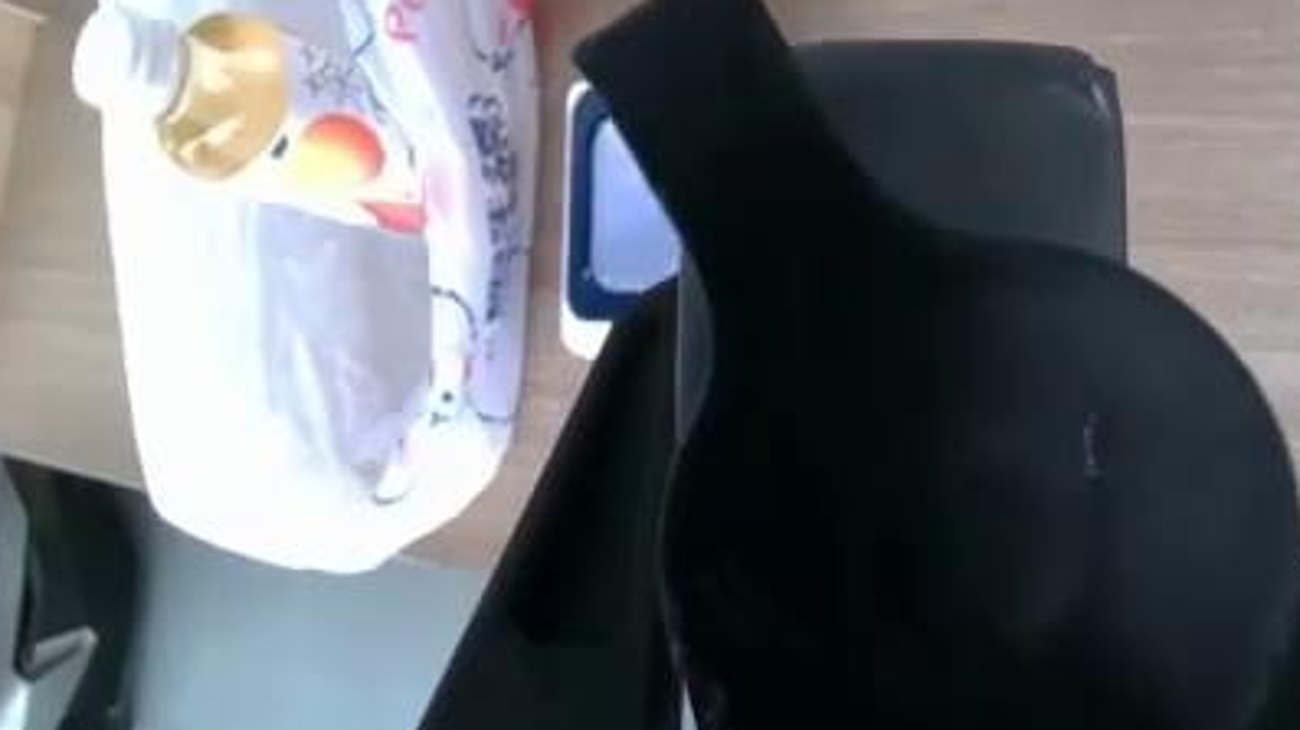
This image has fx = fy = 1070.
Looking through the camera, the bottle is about 413 mm away.
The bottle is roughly 65 mm across.
